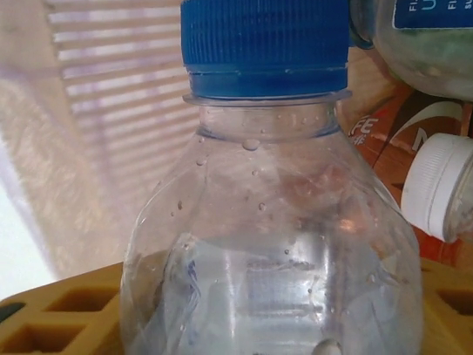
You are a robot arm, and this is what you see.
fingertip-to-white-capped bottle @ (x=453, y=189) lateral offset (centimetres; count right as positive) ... 6
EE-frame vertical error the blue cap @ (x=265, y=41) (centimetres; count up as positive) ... 6
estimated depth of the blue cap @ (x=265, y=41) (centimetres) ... 6
